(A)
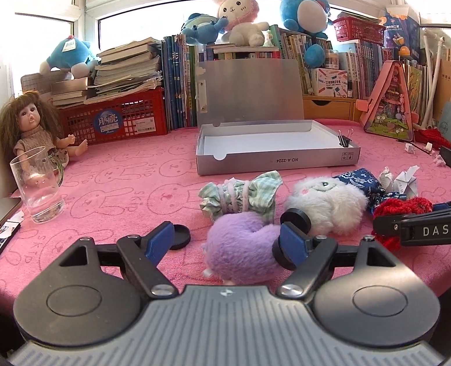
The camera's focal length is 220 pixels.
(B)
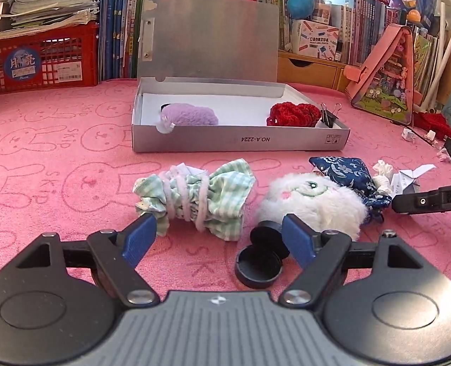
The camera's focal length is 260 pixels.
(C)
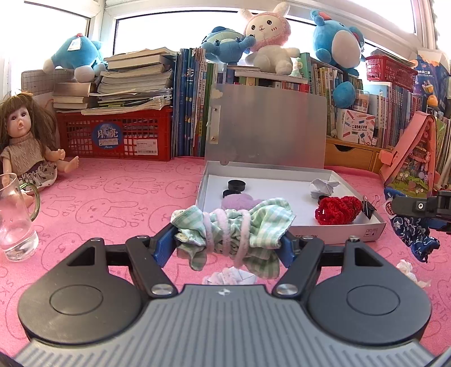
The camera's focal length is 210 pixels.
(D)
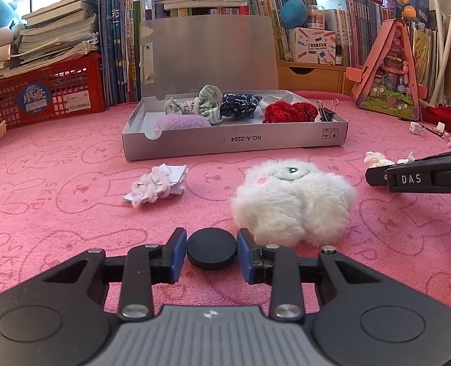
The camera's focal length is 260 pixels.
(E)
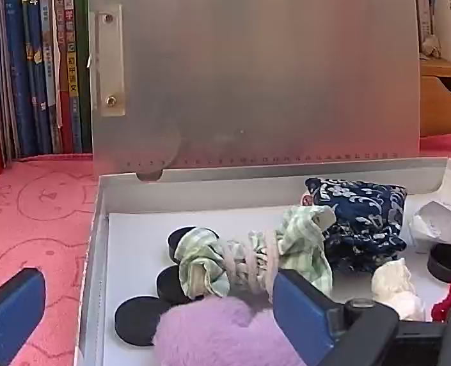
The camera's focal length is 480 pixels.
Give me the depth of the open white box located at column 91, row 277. It's roughly 25.3 cm from the lens.
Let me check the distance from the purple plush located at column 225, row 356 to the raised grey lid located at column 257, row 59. That's roughly 29.8 cm.
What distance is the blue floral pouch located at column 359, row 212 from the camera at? It's about 30.7 cm away.
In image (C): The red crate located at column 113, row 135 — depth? Maybe 51.8 cm.
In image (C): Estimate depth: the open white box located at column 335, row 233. Maybe 25.8 cm.
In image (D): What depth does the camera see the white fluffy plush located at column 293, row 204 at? 17.0 cm from the camera.
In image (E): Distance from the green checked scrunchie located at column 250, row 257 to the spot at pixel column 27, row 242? Estimated: 16.7 cm.
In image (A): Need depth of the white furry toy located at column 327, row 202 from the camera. It's 20.9 cm away.
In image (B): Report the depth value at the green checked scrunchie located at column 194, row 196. 19.4 cm.
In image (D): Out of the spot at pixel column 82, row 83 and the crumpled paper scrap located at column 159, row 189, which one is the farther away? That's the spot at pixel column 82, row 83.
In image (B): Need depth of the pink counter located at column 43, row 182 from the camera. 22.6 cm from the camera.
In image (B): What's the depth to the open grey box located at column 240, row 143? Close to 31.6 cm.
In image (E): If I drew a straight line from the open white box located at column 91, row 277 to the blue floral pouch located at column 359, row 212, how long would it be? About 17.4 cm apart.
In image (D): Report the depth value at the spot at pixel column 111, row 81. Roughly 52.9 cm from the viewpoint.
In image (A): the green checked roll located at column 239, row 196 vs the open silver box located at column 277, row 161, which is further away The farther one is the open silver box.
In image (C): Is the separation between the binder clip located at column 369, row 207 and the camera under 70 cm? yes
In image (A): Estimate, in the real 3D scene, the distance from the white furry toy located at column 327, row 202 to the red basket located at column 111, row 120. Close to 62.5 cm.
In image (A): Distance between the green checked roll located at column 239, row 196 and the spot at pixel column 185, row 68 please Estimated: 49.7 cm.
